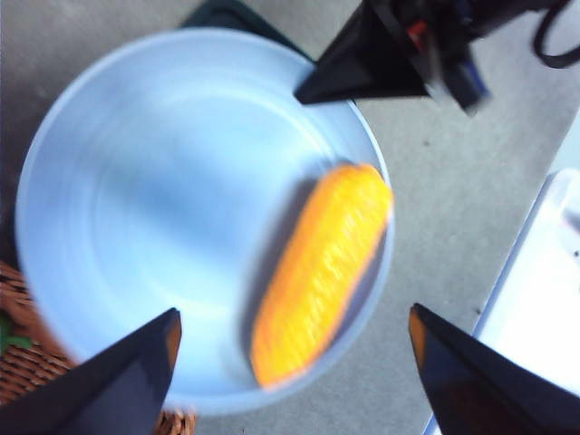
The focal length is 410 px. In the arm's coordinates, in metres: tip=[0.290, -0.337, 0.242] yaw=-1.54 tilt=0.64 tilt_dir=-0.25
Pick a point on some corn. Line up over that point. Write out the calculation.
Corn: at (322, 273)
Spot straight below the gripper: (245, 321)
Error right in the image ~ 0.039 m
Error up in the image ~ 0.028 m
Image right, in the arm's axes = (cos(yaw), sin(yaw)) = (cos(-1.54), sin(-1.54)) = (0.031, -1.000)
Image up, in the arm's axes = (-sin(yaw), cos(yaw)) = (1.000, 0.031)
Move = error right * image right + error up * image up = 0.039 * (0.031, -1.000) + 0.028 * (1.000, 0.031) = (0.029, -0.038) m
Goal = tip + move = (0.290, -0.337) + (0.029, -0.038) = (0.319, -0.375) m
Length of the move = sqrt(0.029**2 + (-0.038)**2) = 0.048 m
Lined up to begin with (within 0.02 m)? 0.048 >= 0.02, so no
